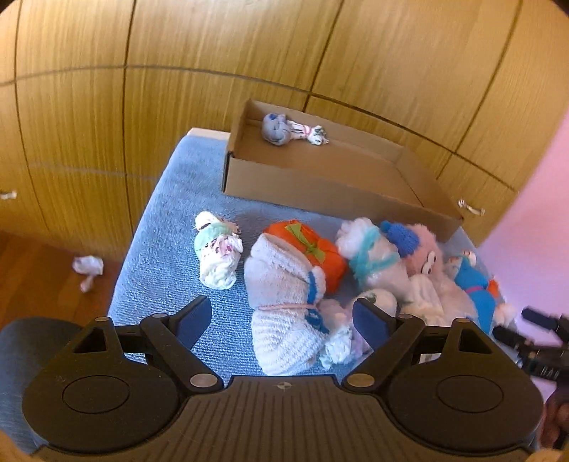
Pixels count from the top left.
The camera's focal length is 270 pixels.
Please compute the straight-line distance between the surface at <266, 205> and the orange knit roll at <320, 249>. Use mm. 98
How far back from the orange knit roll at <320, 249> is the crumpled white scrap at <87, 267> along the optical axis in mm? 434
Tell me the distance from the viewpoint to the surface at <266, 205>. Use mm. 289
